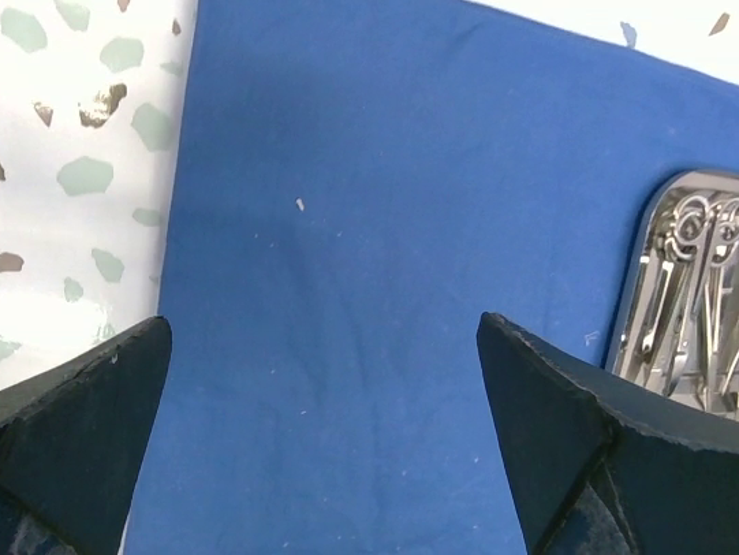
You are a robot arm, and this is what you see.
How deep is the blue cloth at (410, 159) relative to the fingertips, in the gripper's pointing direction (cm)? 10.5
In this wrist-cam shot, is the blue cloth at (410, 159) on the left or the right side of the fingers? right
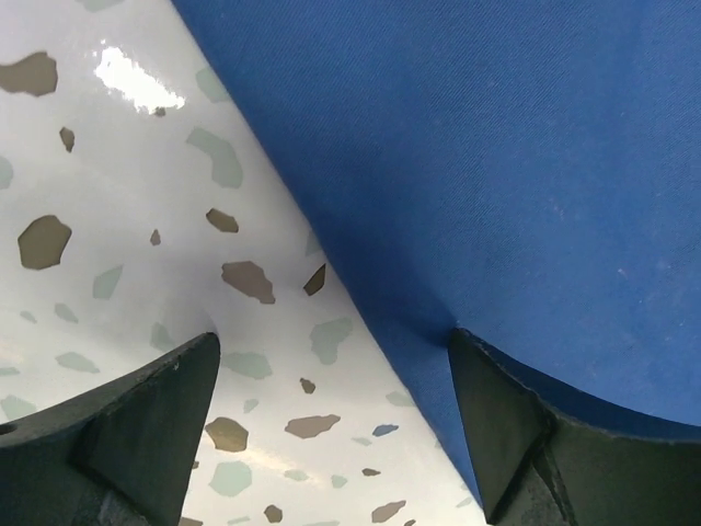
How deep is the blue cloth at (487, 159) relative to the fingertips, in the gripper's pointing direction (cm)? 3.1
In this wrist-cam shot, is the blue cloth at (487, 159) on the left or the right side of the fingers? right
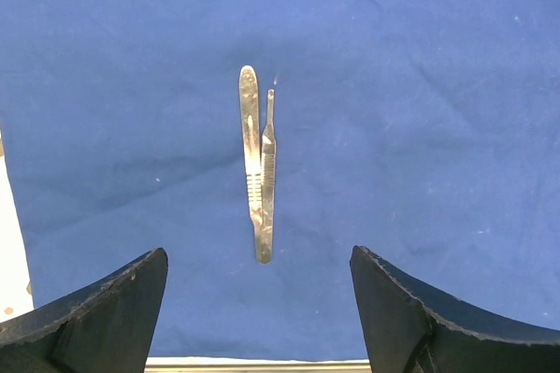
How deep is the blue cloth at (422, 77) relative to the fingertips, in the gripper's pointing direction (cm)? 13.3
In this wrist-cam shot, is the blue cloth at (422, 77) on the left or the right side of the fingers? right
